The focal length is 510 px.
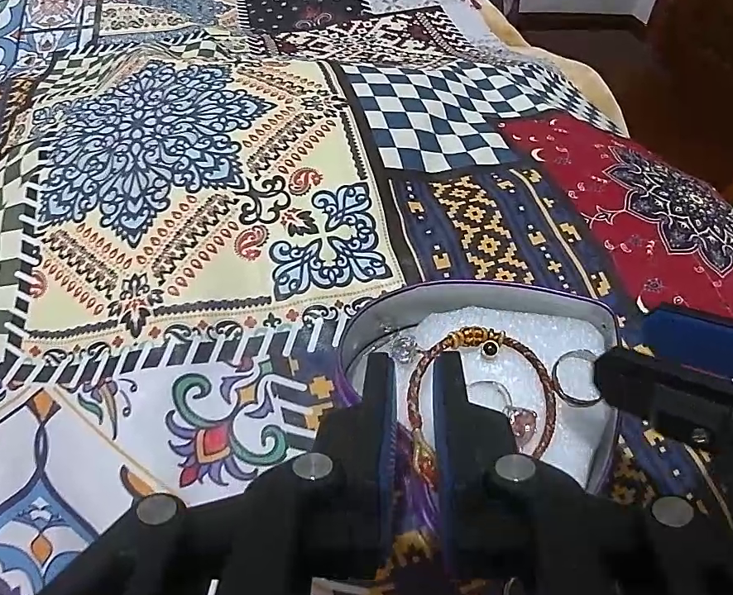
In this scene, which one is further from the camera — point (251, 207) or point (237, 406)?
point (251, 207)

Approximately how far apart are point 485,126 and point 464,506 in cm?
26.3

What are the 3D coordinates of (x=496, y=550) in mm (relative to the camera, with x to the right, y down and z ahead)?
(19, 39, 69)

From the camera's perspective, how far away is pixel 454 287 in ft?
0.599

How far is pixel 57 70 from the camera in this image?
1.184 feet

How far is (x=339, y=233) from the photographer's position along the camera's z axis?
0.222 meters

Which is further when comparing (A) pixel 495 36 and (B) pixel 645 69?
(B) pixel 645 69

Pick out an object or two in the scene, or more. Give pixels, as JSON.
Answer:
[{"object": "bracelet", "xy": [472, 362]}]

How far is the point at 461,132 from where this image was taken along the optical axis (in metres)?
0.281

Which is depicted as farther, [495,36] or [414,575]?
[495,36]

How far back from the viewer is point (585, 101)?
0.391 m

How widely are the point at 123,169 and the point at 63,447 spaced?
0.442 ft

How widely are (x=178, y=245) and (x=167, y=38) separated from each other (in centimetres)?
30.3

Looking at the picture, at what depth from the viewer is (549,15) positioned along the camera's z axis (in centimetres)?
159.7

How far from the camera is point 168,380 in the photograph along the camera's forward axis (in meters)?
0.183

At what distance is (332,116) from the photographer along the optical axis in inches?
10.08

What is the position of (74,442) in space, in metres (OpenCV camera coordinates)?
(-0.109, 0.056, 0.162)

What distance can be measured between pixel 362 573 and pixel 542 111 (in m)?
0.314
